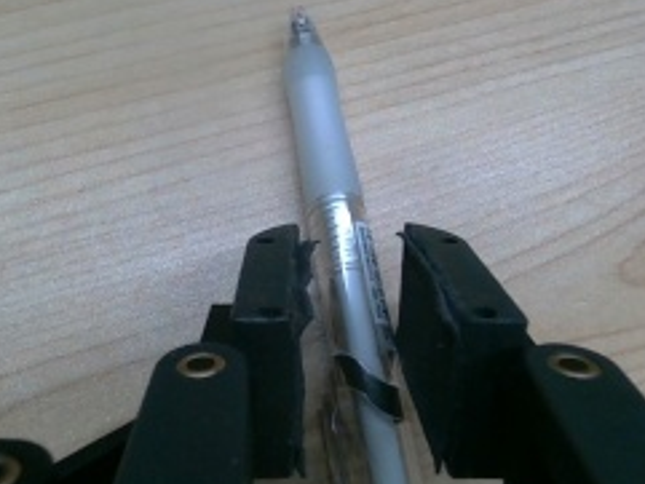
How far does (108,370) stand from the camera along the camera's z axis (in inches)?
4.27

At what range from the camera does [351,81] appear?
14.0cm

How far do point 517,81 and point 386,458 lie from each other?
10.0cm

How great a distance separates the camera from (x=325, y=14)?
0.148 metres

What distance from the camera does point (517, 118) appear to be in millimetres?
139

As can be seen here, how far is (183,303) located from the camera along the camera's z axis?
0.115 meters

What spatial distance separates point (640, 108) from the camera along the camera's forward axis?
14.3 centimetres

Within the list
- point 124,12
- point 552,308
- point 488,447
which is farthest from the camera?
point 124,12

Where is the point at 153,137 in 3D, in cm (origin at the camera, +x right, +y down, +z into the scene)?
(-3.8, -2.4, 13.0)

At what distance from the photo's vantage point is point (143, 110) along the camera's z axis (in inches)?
5.21

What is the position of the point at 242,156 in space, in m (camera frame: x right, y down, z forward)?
(-0.018, -0.019, 0.129)

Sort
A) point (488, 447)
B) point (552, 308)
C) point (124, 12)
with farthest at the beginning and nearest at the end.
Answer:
point (124, 12) → point (552, 308) → point (488, 447)

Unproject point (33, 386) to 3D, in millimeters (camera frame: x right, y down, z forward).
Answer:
(-54, 27, 106)

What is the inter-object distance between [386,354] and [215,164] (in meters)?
0.060

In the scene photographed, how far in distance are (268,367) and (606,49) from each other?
128 millimetres

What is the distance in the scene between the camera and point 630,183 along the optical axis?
134mm

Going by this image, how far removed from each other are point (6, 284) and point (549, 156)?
0.121m

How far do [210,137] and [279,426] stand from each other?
76 mm

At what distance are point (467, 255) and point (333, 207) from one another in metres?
0.025

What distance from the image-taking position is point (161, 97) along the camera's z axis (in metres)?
0.134

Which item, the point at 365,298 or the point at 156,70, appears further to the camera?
the point at 156,70

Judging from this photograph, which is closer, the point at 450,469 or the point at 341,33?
the point at 450,469

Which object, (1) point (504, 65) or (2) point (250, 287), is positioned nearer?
(2) point (250, 287)
